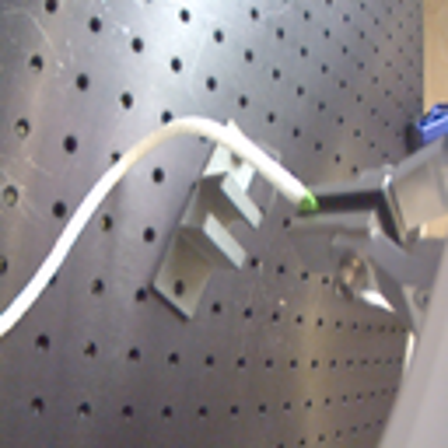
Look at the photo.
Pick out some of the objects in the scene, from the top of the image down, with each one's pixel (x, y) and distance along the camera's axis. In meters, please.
blue plastic object: [435, 124], 0.348 m
metal bracket: [201, 243], 0.193 m

